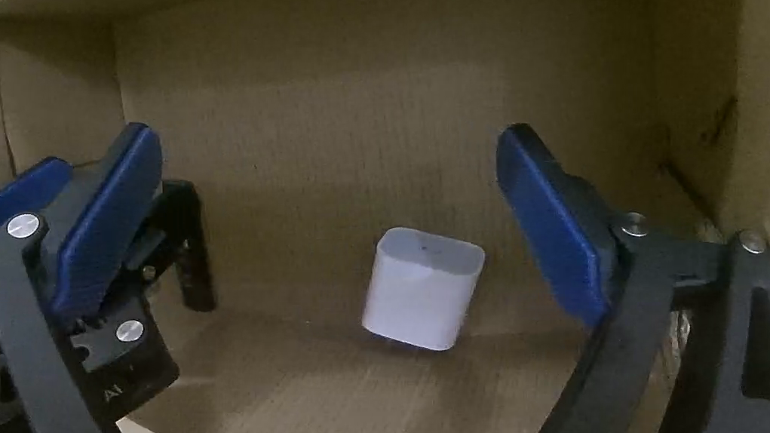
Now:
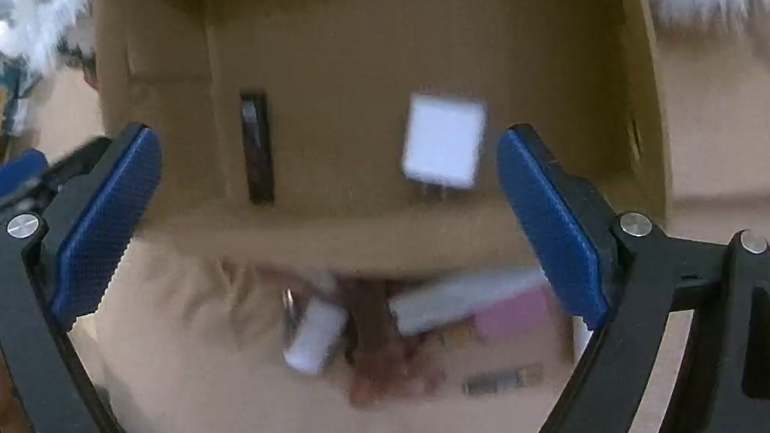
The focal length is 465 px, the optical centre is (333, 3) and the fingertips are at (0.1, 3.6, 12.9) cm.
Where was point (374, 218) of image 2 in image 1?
[341, 343]
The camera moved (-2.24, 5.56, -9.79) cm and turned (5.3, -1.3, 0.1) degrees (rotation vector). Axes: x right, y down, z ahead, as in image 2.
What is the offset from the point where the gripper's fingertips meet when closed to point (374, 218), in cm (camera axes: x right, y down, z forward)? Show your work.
In image 1: (341, 343)
Lens distortion: too large to triangulate
Depth ≈ 23.3 cm
Right of the camera ≈ 2.2 cm
Down from the camera ≈ 11.7 cm
Offset = (right, down, depth) - fingertips = (2.2, 11.7, 23.3) - (0.1, 3.6, 12.9) = (2.1, 8.1, 10.4) cm
Between the fingers? no
